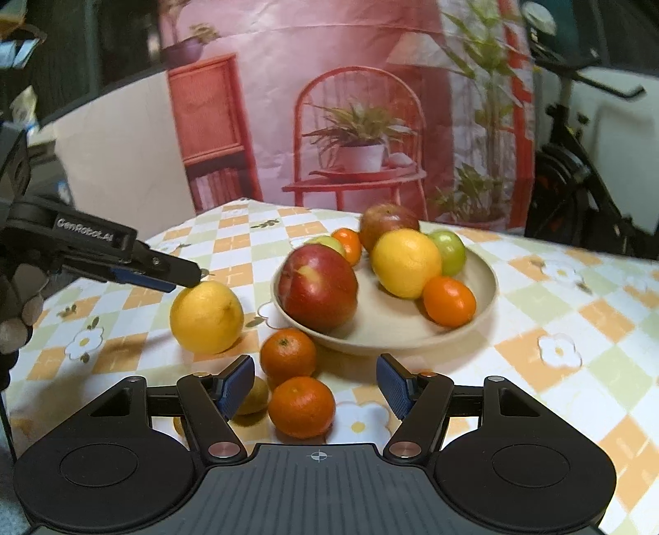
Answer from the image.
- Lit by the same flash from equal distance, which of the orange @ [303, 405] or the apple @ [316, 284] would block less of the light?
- The orange.
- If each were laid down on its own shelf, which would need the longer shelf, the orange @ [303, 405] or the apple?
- The apple.
